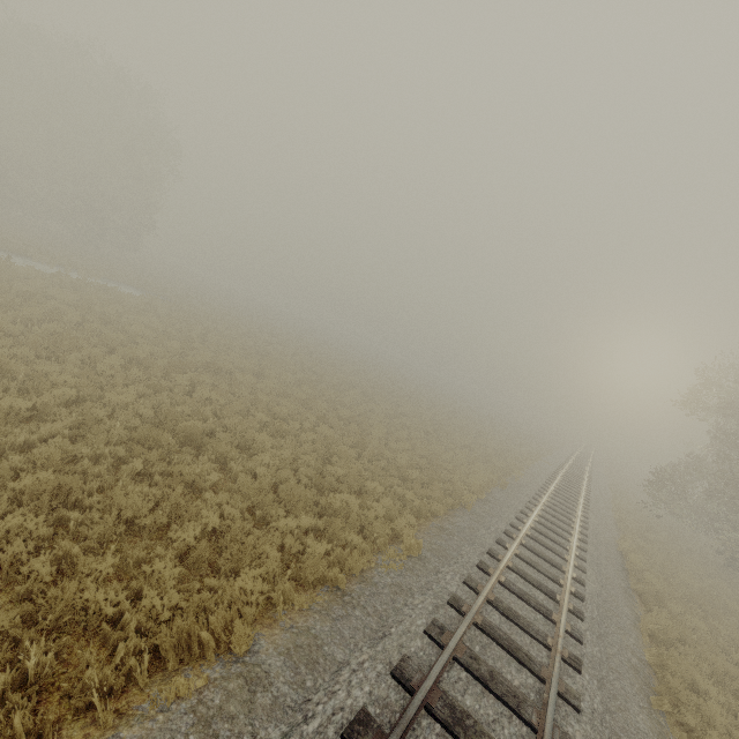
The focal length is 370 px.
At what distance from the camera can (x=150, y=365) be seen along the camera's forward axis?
45.4 ft

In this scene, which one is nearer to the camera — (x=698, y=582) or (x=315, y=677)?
(x=315, y=677)

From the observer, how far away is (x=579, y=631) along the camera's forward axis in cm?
822

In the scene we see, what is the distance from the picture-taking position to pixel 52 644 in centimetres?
426

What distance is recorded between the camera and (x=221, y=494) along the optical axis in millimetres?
8117

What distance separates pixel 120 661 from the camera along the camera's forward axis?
14.8 ft

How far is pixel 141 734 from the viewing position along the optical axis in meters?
3.68

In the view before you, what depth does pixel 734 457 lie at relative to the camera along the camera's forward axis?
66.5 ft

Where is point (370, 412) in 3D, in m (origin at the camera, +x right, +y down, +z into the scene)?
(0.03, 2.53, 21.59)

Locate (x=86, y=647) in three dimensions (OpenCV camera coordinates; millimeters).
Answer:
(-3551, 3479, 4629)

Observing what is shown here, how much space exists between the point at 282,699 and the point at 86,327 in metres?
15.1

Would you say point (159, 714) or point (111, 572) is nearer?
point (159, 714)

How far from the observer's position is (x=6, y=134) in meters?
32.8

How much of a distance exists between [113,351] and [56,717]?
1314 centimetres

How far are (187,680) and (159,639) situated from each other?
2.03ft

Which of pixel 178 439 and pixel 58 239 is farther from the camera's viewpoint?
pixel 58 239

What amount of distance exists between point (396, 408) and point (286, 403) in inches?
476

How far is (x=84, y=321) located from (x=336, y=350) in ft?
104

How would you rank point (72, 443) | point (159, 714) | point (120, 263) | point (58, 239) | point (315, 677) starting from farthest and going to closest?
point (120, 263) > point (58, 239) > point (72, 443) > point (315, 677) > point (159, 714)

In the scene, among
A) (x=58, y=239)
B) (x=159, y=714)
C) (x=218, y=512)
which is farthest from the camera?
(x=58, y=239)

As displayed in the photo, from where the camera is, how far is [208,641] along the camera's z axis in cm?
485
